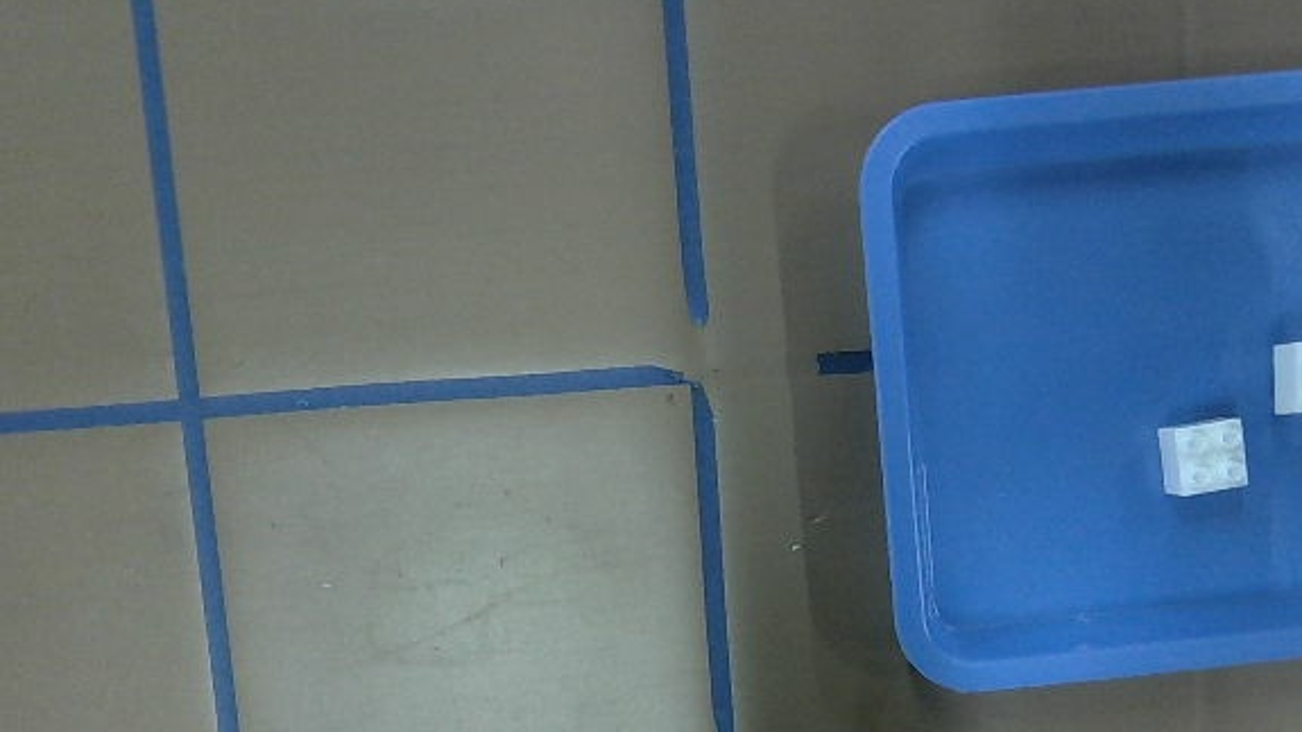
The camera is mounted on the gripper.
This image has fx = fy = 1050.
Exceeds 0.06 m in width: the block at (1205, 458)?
nope
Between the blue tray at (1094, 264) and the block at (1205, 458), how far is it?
0.11 m
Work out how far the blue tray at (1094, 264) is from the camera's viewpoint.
0.50 m
